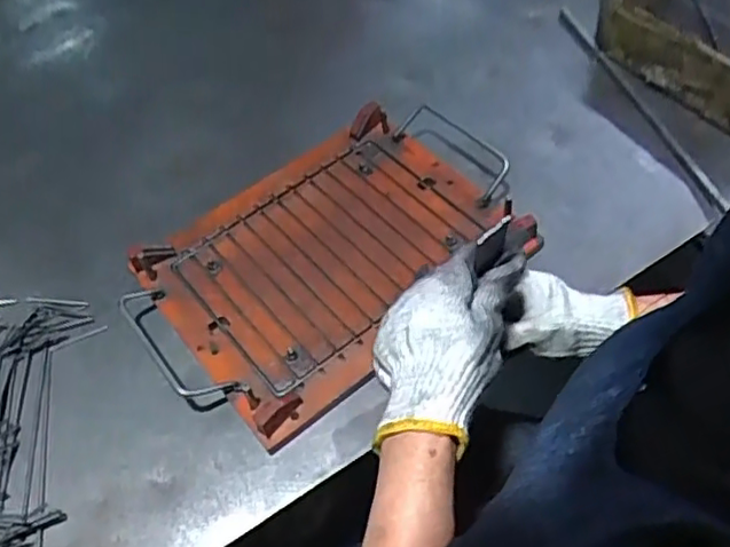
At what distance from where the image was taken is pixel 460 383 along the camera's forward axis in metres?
0.412

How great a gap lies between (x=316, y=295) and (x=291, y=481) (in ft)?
0.548

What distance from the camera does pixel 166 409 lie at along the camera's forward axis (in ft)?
1.931

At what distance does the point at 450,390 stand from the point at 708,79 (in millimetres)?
451

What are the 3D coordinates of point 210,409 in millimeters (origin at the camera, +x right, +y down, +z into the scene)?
(-128, 113, 589)

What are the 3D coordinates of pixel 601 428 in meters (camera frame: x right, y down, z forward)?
(0.099, 0.065, 0.299)

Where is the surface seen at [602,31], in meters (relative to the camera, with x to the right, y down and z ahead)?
(0.252, -0.257, 0.757)

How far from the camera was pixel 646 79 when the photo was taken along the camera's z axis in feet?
2.423

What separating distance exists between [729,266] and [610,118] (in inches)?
18.49

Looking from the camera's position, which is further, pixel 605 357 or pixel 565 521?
pixel 605 357

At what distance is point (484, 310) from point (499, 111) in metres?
0.376

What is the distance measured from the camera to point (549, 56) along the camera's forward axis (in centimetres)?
78.2

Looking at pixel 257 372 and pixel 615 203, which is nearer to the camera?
pixel 257 372

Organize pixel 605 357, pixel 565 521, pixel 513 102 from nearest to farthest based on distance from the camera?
pixel 565 521 → pixel 605 357 → pixel 513 102

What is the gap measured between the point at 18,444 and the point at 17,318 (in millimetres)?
132

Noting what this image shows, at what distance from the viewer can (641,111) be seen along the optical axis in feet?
2.448

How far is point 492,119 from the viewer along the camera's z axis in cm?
74.5

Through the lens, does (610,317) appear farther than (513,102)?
No

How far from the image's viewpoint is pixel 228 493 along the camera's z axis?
0.543m

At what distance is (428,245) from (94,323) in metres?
0.312

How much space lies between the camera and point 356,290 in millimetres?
640

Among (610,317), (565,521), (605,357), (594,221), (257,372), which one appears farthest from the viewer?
(594,221)

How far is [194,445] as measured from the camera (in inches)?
22.39
